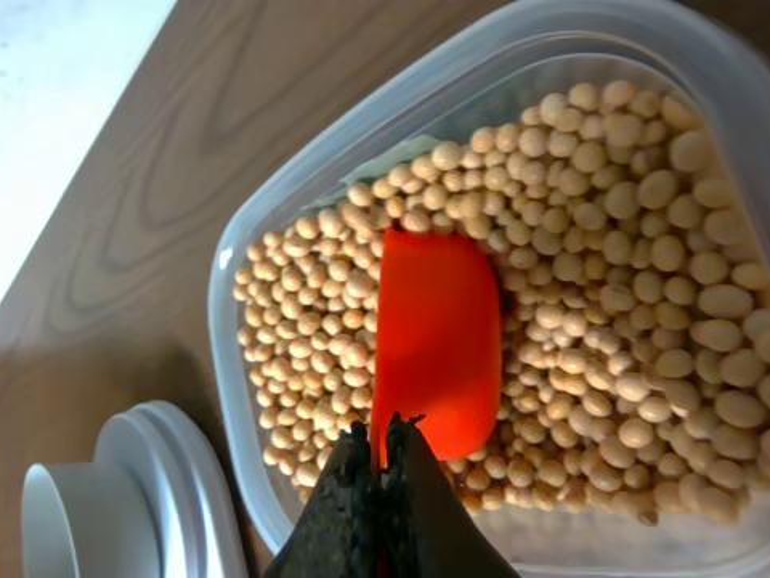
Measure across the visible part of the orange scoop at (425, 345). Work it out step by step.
True size ≈ 2.9 cm
Edge pixels: (377, 342), (499, 350)
Size in pixels = √((499 − 377)² + (350 − 342)²) = 122 px
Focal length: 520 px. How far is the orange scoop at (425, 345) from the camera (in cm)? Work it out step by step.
Depth = focal length × true size ÷ size in pixels = 520 × 2.9 ÷ 122 = 12.4 cm
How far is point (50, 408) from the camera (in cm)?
58.7
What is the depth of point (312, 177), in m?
0.141
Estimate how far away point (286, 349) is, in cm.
16.8
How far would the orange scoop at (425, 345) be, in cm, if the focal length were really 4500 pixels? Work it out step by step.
Depth = focal length × true size ÷ size in pixels = 4500 × 2.9 ÷ 122 = 107.0 cm
